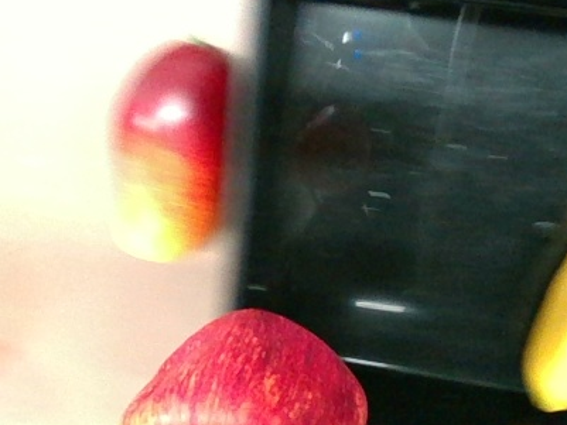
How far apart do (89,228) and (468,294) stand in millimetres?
238

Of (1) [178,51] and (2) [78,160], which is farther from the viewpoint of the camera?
(2) [78,160]

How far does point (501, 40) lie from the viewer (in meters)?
0.279

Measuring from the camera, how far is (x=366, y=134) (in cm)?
30.2

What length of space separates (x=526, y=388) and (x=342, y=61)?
0.766ft

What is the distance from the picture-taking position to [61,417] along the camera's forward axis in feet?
1.330

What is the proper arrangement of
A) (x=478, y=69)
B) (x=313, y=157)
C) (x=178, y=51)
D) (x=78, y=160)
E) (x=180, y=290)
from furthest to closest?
1. (x=180, y=290)
2. (x=78, y=160)
3. (x=313, y=157)
4. (x=478, y=69)
5. (x=178, y=51)

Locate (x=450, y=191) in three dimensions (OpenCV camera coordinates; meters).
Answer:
(0.093, -0.012, 0.308)

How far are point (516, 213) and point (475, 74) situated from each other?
0.268 feet

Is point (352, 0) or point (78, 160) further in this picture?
point (78, 160)

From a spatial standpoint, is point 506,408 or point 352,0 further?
point 506,408

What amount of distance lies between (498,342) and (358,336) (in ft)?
0.282

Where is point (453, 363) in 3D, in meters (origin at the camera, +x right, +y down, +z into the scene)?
(0.108, 0.096, 0.344)

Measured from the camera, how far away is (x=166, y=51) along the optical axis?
0.869 feet

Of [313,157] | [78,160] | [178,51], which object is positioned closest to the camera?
[178,51]

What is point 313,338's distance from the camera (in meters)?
0.165

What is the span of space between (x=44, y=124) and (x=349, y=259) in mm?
198

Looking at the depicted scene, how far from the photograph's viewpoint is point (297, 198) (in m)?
0.319

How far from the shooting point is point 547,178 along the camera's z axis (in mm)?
300

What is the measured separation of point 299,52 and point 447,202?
4.57 inches

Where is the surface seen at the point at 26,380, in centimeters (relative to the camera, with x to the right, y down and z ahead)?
(-19.2, 12.6, 39.7)

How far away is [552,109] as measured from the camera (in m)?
0.287

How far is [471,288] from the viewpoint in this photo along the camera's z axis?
32.6 cm
